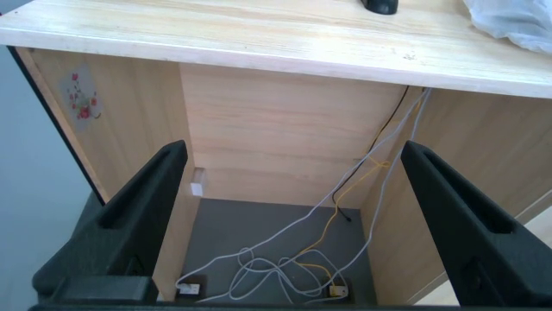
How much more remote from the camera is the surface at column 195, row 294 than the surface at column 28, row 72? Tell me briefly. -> The surface at column 195, row 294 sits 68.9cm further back.
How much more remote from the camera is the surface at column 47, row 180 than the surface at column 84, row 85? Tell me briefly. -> The surface at column 47, row 180 sits 68.2cm further back.
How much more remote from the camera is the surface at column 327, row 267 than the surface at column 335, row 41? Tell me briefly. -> The surface at column 327, row 267 sits 80.7cm further back.
